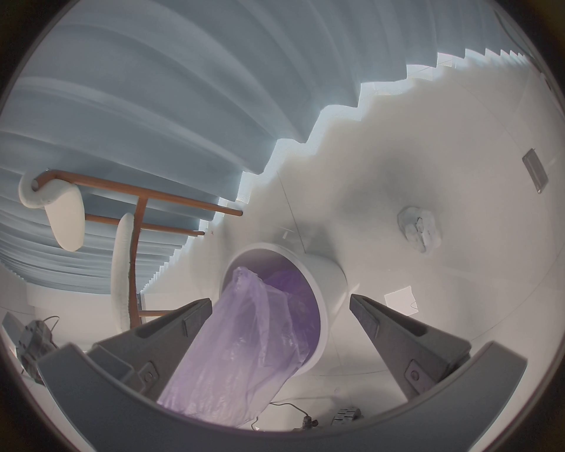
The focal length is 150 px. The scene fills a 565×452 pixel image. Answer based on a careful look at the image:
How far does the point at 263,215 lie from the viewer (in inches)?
22.86

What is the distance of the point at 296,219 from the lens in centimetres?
49.3

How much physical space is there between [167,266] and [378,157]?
1.660 m

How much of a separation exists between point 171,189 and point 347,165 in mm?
589

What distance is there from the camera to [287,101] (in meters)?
0.338

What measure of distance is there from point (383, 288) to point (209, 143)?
0.606 metres

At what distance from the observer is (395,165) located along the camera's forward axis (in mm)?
334

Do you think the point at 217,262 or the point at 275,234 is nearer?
the point at 275,234

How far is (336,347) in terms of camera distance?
1.145 feet

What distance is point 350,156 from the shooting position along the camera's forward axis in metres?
0.414

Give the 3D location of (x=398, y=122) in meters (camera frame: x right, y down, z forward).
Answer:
(0.351, -0.313, 0.327)

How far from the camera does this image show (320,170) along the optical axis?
467 mm

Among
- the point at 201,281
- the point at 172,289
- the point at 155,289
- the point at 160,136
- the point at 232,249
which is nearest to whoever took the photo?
the point at 160,136

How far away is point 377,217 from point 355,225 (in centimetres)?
6.4

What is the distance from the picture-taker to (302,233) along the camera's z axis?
1.551 feet

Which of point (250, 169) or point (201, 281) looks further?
point (201, 281)

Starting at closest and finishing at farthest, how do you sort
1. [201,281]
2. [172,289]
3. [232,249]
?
[232,249] → [201,281] → [172,289]

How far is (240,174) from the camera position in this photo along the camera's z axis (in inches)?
24.90

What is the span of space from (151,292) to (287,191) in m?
2.360

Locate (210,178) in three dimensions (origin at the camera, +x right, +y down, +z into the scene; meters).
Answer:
(-0.271, -0.186, 0.534)

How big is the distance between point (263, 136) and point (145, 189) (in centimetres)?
42.0

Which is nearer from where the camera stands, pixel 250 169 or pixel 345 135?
pixel 345 135

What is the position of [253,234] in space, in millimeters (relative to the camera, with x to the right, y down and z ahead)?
(-112, 26, 597)
